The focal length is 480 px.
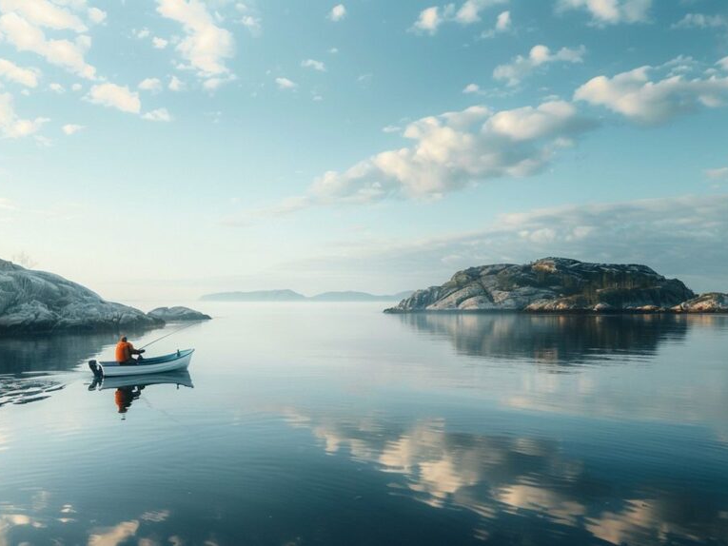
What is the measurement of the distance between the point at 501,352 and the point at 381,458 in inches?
1772

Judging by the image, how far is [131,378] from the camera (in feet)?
132

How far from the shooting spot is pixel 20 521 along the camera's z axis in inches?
523

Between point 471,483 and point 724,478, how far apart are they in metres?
8.71

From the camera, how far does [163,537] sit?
40.2 ft

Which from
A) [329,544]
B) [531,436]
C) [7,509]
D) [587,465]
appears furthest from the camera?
[531,436]

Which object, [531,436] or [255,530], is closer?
[255,530]

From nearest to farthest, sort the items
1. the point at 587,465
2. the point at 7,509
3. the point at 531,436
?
1. the point at 7,509
2. the point at 587,465
3. the point at 531,436

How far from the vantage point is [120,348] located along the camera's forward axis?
40.2m

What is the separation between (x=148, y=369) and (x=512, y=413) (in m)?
30.5

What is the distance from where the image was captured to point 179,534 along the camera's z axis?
12487 millimetres

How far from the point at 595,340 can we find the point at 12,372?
3041 inches

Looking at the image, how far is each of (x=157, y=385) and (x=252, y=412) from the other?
14.5 meters

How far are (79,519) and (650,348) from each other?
218 ft

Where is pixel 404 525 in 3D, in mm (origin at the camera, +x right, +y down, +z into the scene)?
(1095, 6808, 12933)

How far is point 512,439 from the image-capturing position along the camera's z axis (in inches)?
844

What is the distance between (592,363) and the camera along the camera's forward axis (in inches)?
1883

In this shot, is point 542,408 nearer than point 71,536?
No

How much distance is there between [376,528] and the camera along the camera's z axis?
12.8 metres

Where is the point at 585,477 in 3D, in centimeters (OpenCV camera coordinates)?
(764, 706, 1670)

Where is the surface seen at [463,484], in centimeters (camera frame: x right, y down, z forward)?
(330, 703, 1596)

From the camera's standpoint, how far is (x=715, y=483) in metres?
16.2

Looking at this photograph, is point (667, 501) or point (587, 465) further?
point (587, 465)
